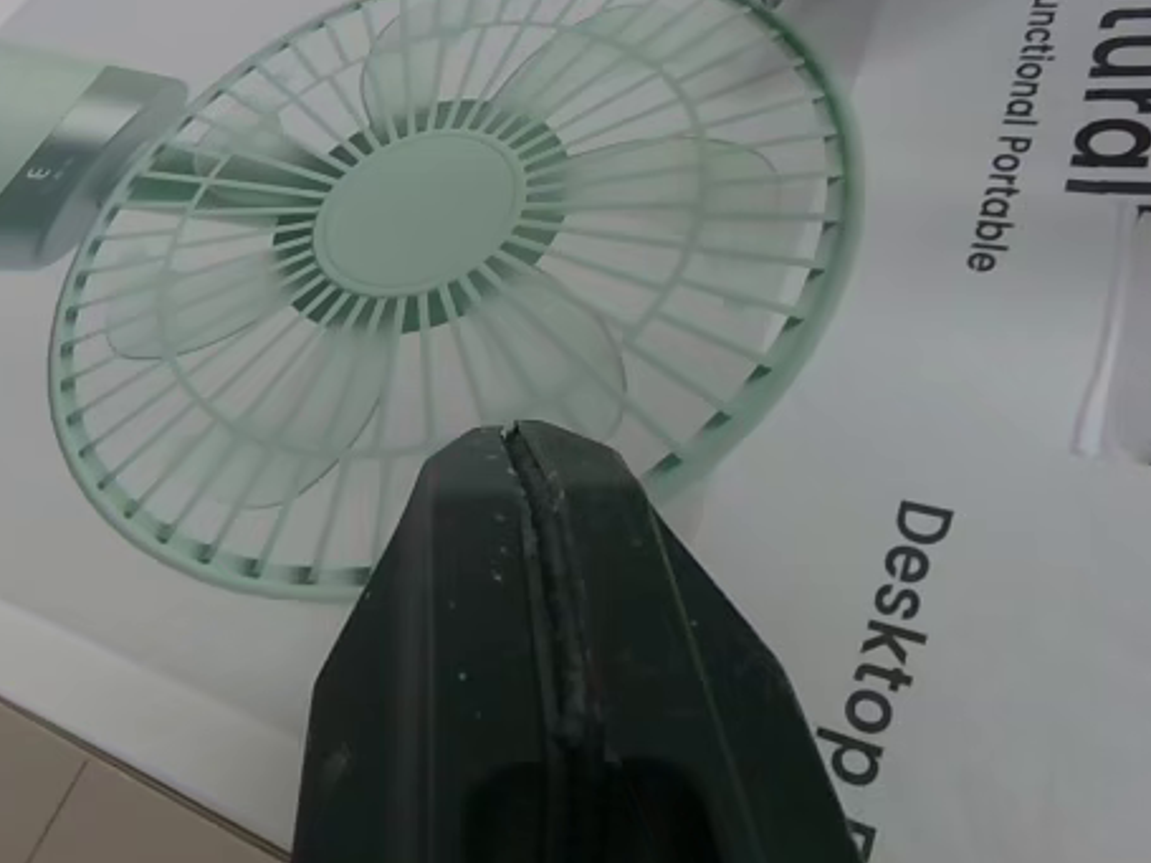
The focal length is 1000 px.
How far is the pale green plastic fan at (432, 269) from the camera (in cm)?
12.7
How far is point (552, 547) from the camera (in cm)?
7.9
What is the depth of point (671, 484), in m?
0.10
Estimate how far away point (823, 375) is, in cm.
10.4
